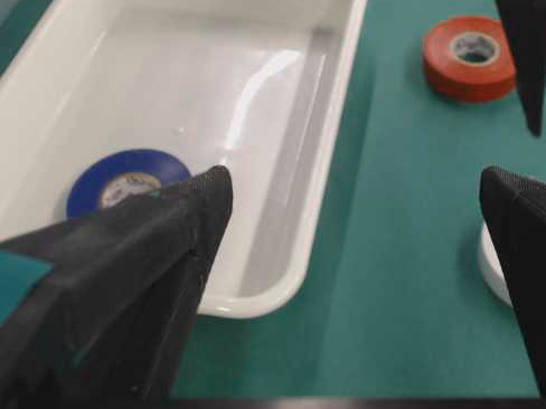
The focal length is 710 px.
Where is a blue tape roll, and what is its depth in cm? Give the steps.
Pixel: (125, 173)
Opposite edges: (68, 195), (175, 157)
Size in the image = √((175 − 68)² + (195 − 157)²) = 114 px
Real size ≈ 6.7 cm
Distance from the camera = focal length × real size / size in the image = 710 × 6.7 / 114 = 41.7 cm
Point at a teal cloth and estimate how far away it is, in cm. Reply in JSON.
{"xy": [394, 314], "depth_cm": 40.3}
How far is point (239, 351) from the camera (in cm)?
38.8
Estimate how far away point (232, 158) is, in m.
0.48
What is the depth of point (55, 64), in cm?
50.3
